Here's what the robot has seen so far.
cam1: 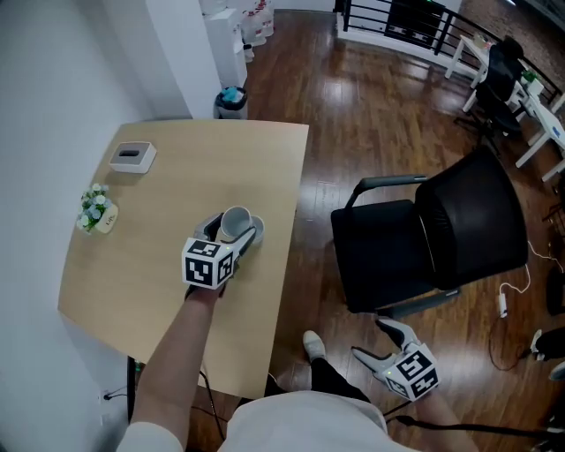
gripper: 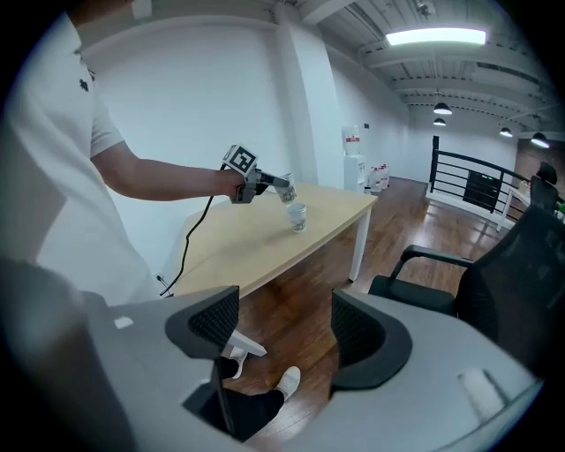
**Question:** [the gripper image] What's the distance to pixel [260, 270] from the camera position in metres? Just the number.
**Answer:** 0.390

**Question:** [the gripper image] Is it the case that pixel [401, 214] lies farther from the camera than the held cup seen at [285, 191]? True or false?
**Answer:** true

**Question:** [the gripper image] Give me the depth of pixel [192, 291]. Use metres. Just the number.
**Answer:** 0.350

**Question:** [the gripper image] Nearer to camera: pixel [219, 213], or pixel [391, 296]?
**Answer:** pixel [391, 296]

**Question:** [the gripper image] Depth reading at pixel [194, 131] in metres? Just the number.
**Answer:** 0.815

